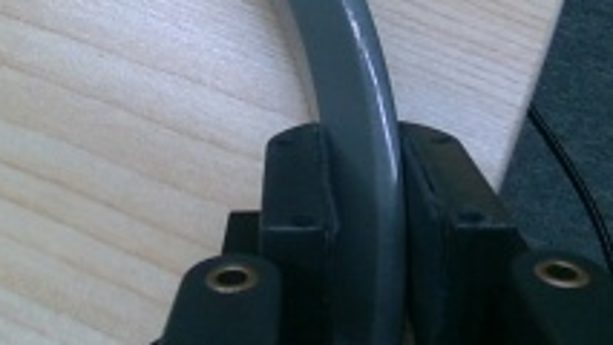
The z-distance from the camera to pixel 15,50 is 5.4 inches.
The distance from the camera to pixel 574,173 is 31.0 inches.
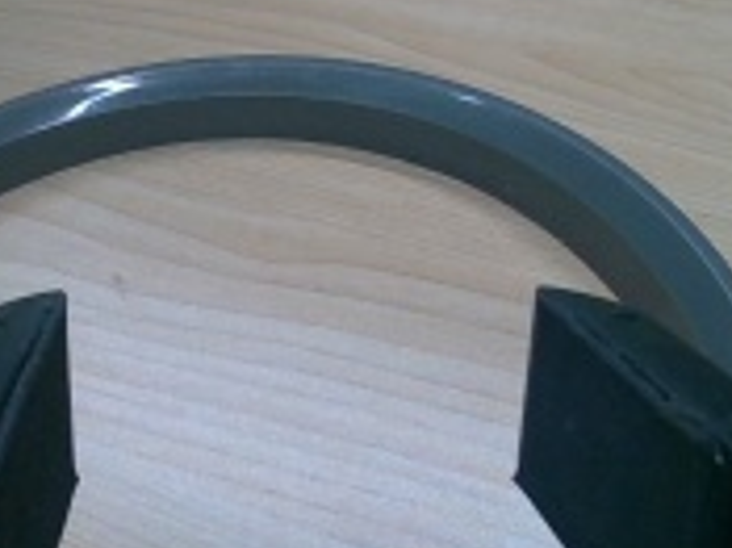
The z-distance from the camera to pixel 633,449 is 3.3 inches.
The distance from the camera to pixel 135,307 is 9.2 inches.
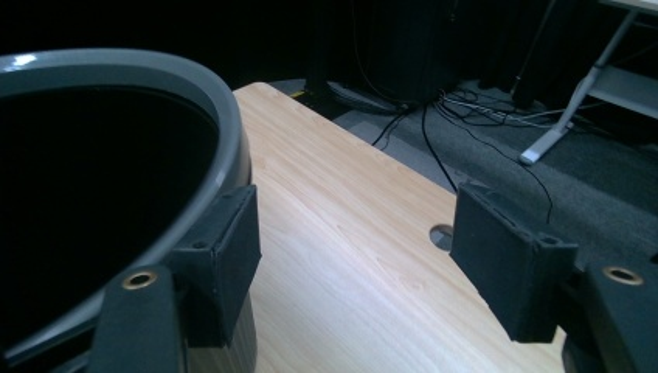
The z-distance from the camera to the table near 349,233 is 19.1 inches.
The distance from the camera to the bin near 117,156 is 10.0 inches.
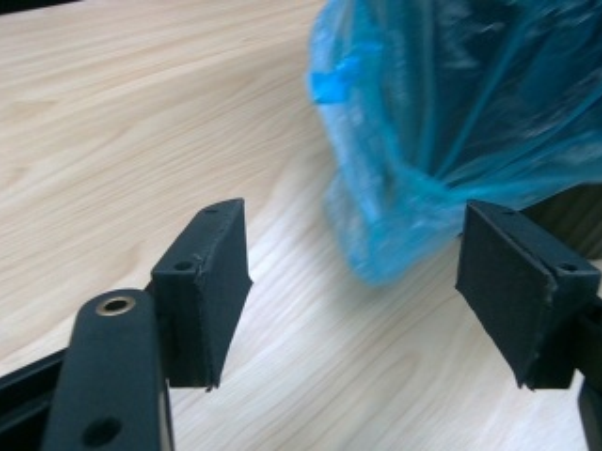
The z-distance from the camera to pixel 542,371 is 3.0 inches.
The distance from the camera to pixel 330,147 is 10.6 inches.
